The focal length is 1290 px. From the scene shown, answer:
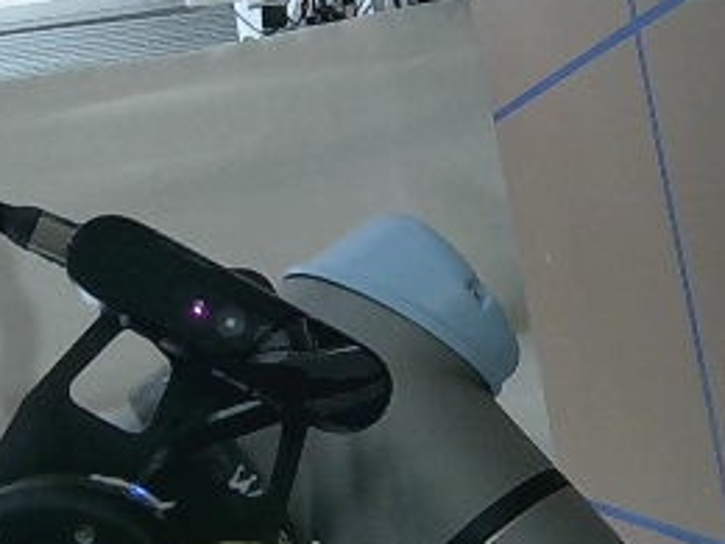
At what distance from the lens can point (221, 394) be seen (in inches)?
12.61

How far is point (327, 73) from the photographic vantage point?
171.0 cm

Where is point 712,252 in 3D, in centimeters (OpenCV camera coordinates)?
(24.9, -1.4, 92.0)

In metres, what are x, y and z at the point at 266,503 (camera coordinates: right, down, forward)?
(-0.024, 0.058, 0.325)

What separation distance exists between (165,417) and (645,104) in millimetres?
731

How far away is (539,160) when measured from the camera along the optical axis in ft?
4.082

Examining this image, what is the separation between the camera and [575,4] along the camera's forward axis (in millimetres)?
1091

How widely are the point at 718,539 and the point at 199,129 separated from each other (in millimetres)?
923

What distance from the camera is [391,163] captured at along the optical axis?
170.2 centimetres

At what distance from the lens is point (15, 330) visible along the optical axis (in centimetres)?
161.9

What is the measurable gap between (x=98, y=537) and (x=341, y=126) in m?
1.446

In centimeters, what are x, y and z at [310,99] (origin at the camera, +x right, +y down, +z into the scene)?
(-6.9, -23.0, 170.1)

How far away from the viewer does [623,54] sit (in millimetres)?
1007

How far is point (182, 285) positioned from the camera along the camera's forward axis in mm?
306

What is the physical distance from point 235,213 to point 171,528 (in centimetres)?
136.2

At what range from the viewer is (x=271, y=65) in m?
1.702
